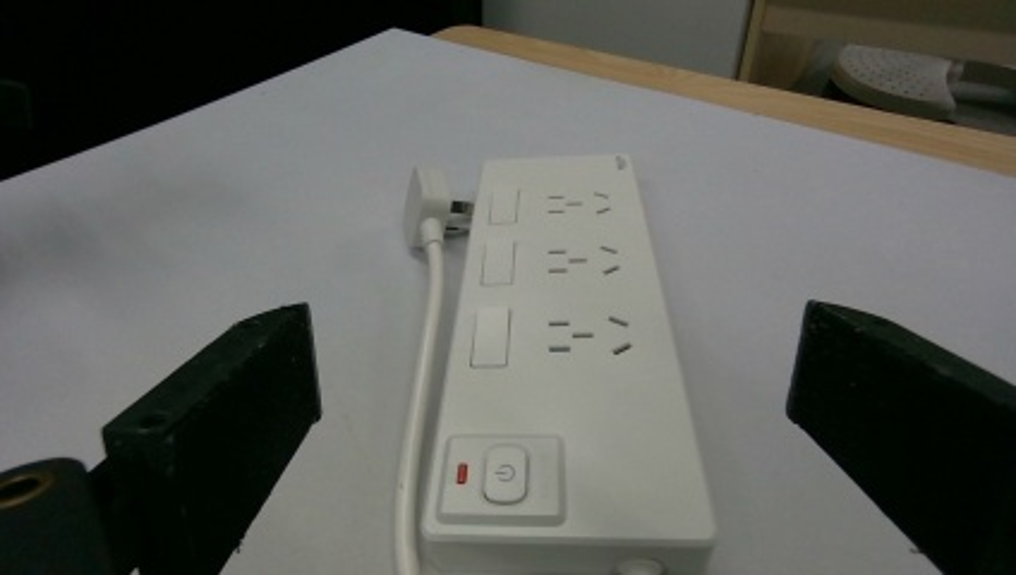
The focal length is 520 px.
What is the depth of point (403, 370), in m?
0.227
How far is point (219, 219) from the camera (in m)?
0.327
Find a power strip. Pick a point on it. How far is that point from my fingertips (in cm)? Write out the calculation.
Where the fingertips would meet: pixel (548, 317), depth ~ 11.2 cm
Power strip: pixel (569, 494), depth ~ 15.6 cm
Ahead = object depth - fingertip depth = 15.6 - 11.2 = 4.4 cm
Right of the fingertips ~ 1.0 cm
Down from the fingertips ~ 5.6 cm
Distance = sqrt(ahead**2 + right**2 + down**2) = sqrt(4.4**2 + 1.0**2 + 5.6**2) = 7.2 cm
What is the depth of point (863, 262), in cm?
25.1
